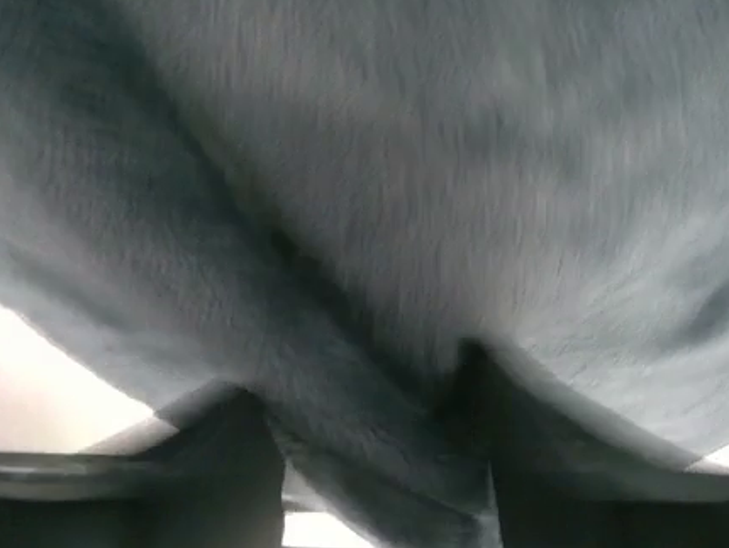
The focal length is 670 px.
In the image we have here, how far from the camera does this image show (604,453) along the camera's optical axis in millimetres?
79

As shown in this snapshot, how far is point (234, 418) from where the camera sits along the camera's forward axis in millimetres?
97

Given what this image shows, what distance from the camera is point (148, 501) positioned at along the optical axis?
0.063 meters

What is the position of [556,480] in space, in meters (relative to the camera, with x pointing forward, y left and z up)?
(0.078, -0.023, -0.025)

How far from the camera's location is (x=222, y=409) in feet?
0.326

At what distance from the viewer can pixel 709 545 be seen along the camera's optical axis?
0.147 feet

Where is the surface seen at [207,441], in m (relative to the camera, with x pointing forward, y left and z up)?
(0.087, 0.021, -0.022)

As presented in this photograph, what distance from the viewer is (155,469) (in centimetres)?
7.5

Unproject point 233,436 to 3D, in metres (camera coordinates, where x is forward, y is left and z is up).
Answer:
(0.094, 0.019, -0.023)

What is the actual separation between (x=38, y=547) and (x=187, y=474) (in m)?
0.028

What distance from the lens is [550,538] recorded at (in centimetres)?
8.2

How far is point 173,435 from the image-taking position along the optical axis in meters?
0.090

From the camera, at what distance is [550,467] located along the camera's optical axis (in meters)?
0.082
